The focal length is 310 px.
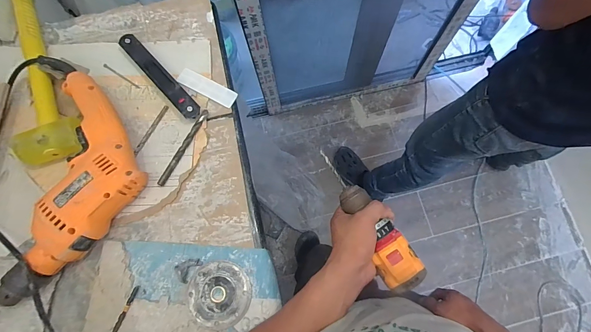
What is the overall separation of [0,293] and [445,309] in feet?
2.105

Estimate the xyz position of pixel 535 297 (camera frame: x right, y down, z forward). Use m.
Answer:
(0.956, 0.524, 1.204)

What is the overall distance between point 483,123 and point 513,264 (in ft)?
2.915

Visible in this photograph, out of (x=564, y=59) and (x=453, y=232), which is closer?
(x=564, y=59)

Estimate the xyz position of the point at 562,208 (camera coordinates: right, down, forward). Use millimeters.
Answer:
(1134, 183, 1284)

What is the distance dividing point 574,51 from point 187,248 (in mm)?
667

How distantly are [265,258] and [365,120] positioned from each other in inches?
43.49

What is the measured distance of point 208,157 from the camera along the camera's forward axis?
466mm

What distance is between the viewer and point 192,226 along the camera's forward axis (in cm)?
44.2

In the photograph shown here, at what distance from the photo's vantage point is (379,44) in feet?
3.721

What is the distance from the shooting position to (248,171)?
470 mm

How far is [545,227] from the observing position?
127.4cm

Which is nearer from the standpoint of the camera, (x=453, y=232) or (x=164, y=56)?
(x=164, y=56)

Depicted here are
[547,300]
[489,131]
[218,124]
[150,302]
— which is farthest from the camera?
[547,300]

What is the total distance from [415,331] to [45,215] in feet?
1.502

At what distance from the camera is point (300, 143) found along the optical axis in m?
1.400

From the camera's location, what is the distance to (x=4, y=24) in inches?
19.31

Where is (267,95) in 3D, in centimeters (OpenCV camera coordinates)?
(-11.4, -29.0, 127.1)

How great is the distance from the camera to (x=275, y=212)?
4.215ft

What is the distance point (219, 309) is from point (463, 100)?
0.694 meters

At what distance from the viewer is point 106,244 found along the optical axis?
435mm

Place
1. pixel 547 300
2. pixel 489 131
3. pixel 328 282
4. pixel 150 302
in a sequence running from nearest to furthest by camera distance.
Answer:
pixel 328 282 < pixel 150 302 < pixel 489 131 < pixel 547 300

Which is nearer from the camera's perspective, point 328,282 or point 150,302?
point 328,282
